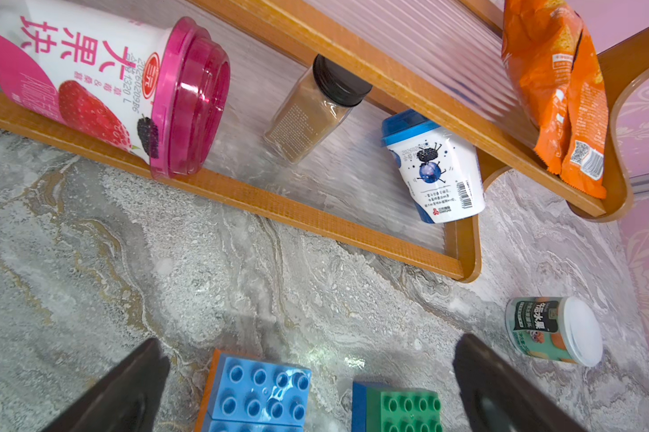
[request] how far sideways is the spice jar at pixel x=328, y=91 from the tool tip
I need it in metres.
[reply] About 0.011 m right.
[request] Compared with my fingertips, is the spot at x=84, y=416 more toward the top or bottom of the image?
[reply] The spot at x=84, y=416 is closer to the bottom edge than the fingertips.
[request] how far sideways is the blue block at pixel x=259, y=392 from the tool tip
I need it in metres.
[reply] About 0.034 m left.
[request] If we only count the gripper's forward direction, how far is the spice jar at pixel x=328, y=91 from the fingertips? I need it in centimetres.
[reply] Roughly 14.4 cm.
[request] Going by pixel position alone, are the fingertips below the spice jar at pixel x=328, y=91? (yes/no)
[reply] Yes.
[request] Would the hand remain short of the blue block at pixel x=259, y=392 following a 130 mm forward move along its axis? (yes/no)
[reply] no
